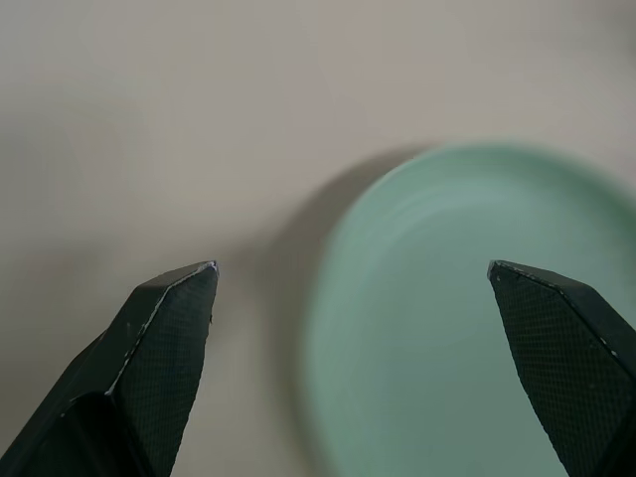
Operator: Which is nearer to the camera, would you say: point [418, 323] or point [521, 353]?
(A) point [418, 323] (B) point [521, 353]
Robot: (B)
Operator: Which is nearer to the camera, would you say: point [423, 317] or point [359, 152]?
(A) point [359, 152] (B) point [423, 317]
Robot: (B)
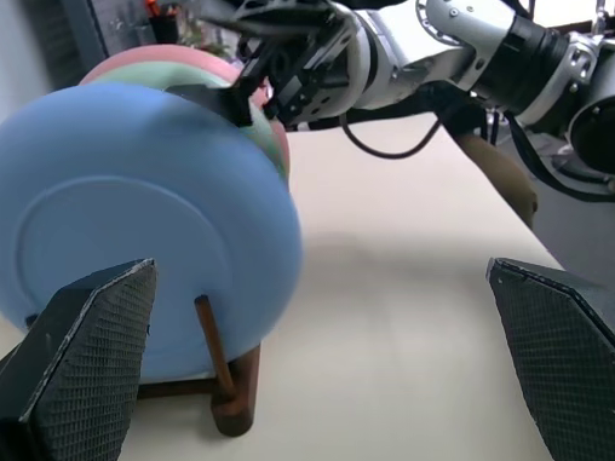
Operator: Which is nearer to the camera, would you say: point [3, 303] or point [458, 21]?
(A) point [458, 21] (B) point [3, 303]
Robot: (B)
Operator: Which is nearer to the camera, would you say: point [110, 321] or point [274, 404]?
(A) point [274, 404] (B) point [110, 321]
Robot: (B)
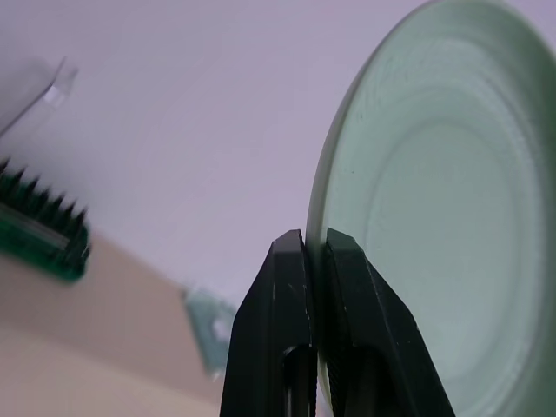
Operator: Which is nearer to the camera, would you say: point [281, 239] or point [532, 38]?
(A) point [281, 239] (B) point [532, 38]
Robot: (A)
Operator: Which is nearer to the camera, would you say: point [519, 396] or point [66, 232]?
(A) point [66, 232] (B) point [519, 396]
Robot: (B)
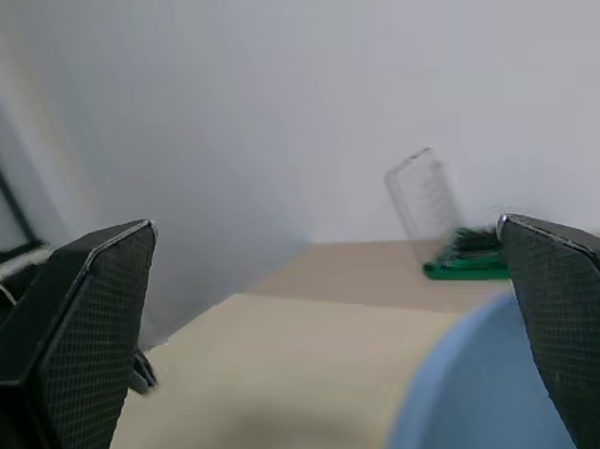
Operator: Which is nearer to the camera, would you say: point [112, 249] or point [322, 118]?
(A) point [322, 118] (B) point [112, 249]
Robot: (B)
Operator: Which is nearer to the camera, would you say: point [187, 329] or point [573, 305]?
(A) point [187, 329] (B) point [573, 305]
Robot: (B)
